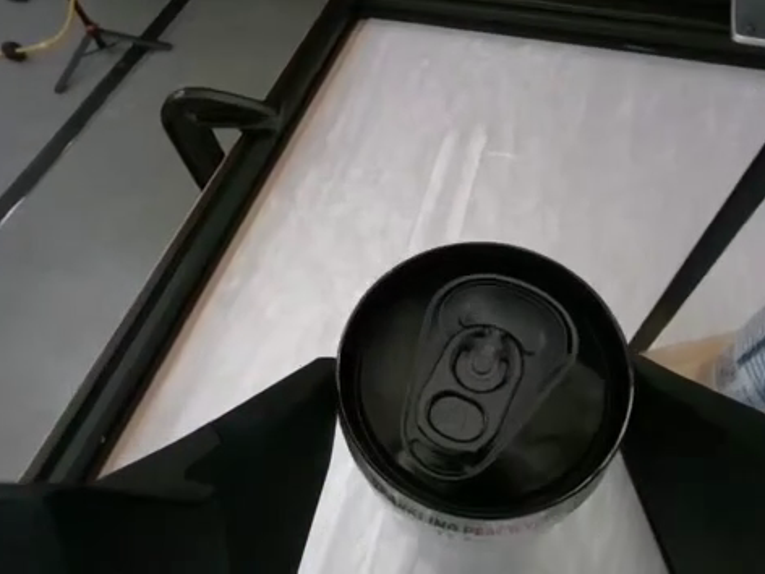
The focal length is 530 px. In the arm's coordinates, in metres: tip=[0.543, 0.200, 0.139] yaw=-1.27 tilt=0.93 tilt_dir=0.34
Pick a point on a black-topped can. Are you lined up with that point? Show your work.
Black-topped can: pixel (488, 385)
Going straight down, the gripper lands at: (471, 378)
Gap right in the image ≈ 0.002 m
Gap up in the image ≈ -0.007 m
Image right, in the arm's axes = (cos(yaw), sin(yaw)) = (cos(-1.27), sin(-1.27)) = (0.296, -0.955)
Image up, in the arm's axes = (-sin(yaw), cos(yaw)) = (0.955, 0.296)
Move = gap right · image right + gap up · image up = 0.002 · (0.296, -0.955) + (-0.007) · (0.955, 0.296) = (-0.006, -0.004) m
Target = tip + move = (0.543, 0.200) + (-0.006, -0.004) = (0.537, 0.196) m
Distance to move = √((-0.006)² + (-0.004)²) = 0.007 m
Lined up (within 0.02 m)? 0.007 < 0.02, so yes
